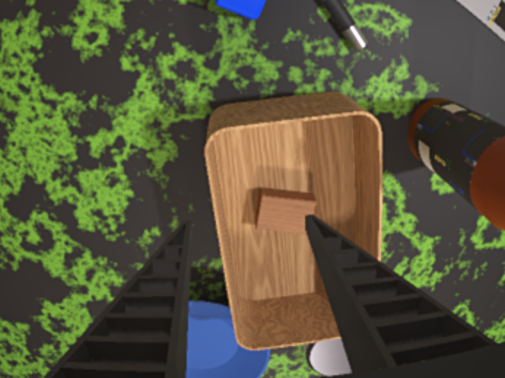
**Question:** How far from the tips of my gripper is the bin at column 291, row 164? Reply in plain English.
**Answer:** Roughly 25 cm.

**Question:** Left or right of the claw is the battery? Reply in plain English.
**Answer:** Easy: right.

**Question:** Tell me the along-axis distance from the gripper's tips to the block. Reply in plain English.
**Answer:** 21 cm or so.

**Question:** How far into the scene is the battery, counting from the camera? Reply in plain English.
**Answer:** 34 cm, roughly.

**Question:** How far do the fingertips need to slide left or right to match up with the block? Reply in plain English.
**Answer:** Roughly 5 cm right for the block.

**Question:** Which is closer to the gripper's jaws: point column 10, row 212, or the bottle? Reply in plain English.
**Answer:** the bottle

**Question:** Looking down from my wrist, is point column 264, row 132 off to my left? Reply YES or NO.
**Answer:** NO

